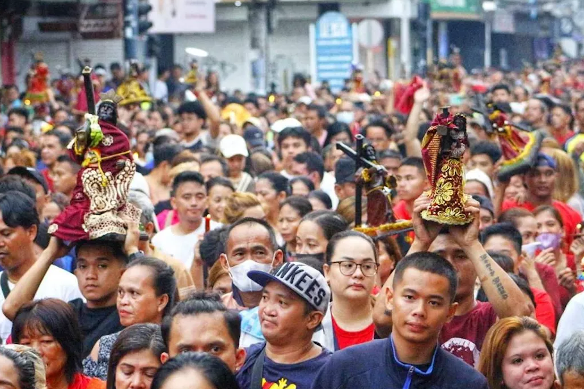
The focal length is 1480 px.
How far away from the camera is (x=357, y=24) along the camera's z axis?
127 ft

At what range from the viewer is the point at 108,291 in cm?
749

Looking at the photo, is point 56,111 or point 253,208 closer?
point 253,208

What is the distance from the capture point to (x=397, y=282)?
18.3ft

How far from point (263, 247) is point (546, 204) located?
3674mm

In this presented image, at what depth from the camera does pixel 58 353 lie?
640 centimetres

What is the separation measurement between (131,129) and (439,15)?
38913 millimetres

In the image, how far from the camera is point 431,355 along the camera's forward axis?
5413 mm

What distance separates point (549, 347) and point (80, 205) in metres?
2.61

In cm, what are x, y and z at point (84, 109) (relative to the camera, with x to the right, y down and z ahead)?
(-272, -112, 1940)

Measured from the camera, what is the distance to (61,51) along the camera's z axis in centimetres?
2991

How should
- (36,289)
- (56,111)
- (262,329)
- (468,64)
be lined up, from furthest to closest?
(468,64) > (56,111) > (36,289) > (262,329)

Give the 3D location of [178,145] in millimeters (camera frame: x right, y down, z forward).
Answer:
(-1009, -433, 13118)

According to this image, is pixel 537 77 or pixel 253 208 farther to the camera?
pixel 537 77

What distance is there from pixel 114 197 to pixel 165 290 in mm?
729

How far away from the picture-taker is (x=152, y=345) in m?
5.95

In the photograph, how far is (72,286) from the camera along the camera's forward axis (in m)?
7.89

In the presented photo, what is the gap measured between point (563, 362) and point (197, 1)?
27.2m

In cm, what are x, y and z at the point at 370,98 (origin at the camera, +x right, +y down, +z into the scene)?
(133, -162, 2497)

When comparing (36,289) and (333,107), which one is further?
(333,107)

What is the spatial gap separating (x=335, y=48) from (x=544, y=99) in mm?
12090

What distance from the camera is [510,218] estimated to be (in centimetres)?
940

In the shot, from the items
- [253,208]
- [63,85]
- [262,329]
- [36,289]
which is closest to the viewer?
[262,329]
